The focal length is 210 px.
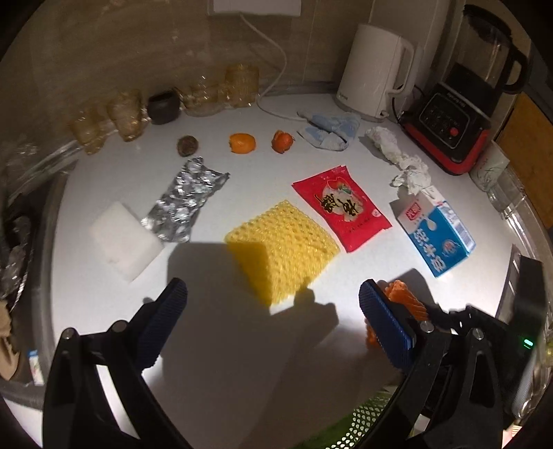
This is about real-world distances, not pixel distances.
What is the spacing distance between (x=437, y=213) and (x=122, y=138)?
1.816ft

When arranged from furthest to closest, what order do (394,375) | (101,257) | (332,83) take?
(332,83) → (101,257) → (394,375)

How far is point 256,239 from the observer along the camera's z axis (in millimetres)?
215

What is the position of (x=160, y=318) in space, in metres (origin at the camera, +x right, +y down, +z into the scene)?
(-0.048, 0.041, 0.075)

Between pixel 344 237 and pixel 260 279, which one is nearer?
pixel 260 279

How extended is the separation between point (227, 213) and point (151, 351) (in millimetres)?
197

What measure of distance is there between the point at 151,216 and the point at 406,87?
1.752ft

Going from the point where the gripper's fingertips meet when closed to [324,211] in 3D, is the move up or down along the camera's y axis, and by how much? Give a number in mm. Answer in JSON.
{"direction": "up", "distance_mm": 51}

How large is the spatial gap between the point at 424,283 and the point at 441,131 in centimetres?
38.6

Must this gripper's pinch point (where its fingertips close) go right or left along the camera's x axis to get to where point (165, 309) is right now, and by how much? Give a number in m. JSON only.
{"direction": "left", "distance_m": 0.048}

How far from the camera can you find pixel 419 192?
8.64 inches

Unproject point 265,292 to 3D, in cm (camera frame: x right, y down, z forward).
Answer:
(-0.7, 6.4, 19.4)

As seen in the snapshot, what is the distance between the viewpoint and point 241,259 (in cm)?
20.8

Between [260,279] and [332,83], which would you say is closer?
[260,279]

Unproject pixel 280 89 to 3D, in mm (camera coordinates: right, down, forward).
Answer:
(22, -355, 478)

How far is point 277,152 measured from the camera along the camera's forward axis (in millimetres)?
326

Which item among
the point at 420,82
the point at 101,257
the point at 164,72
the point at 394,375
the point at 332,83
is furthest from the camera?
the point at 332,83

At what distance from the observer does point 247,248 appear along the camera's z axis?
21.0 centimetres

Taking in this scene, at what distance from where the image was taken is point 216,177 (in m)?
0.275

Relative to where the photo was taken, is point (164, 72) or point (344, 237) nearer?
point (344, 237)

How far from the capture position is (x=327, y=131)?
0.366 m

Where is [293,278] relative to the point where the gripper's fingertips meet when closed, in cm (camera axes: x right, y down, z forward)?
(2.1, 1.8, 7.3)

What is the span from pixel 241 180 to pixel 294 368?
9.28 inches

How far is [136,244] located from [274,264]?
14.9cm

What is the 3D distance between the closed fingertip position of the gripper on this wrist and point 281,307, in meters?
0.076

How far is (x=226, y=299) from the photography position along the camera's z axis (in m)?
0.191

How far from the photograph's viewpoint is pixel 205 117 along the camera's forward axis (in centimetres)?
38.2
